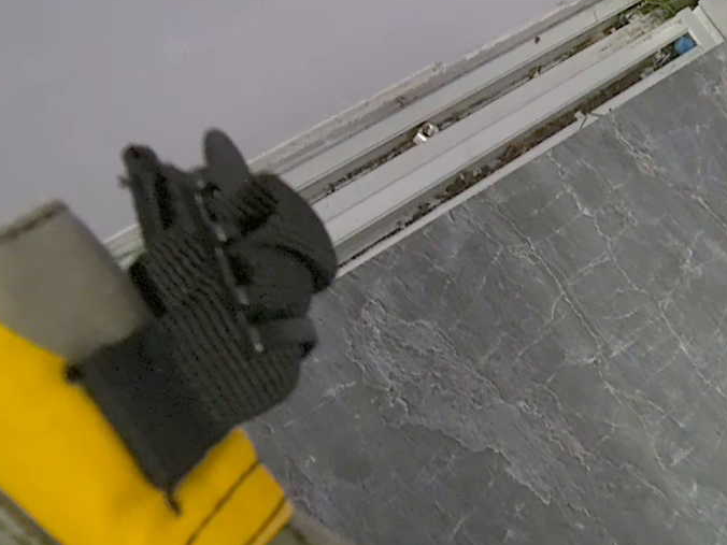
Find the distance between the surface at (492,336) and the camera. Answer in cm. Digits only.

27.8

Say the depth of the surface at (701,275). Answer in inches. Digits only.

11.9

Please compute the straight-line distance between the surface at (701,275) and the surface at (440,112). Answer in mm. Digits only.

141

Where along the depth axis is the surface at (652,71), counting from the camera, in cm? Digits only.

36.8

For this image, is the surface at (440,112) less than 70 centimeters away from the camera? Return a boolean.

true

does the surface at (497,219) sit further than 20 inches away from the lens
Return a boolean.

false

